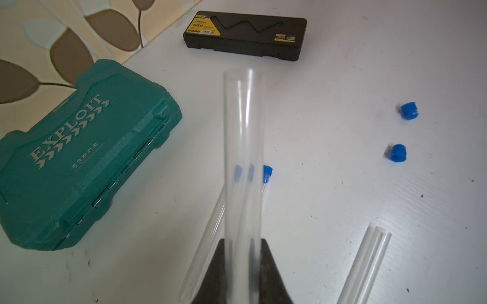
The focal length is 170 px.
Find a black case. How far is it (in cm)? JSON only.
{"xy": [256, 35], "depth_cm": 32.8}
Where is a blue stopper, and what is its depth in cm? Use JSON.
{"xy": [410, 109], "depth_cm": 24.6}
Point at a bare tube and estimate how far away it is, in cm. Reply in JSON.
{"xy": [361, 279], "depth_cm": 18.2}
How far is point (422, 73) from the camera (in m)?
0.282
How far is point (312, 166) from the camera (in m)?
0.238
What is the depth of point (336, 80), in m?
0.295
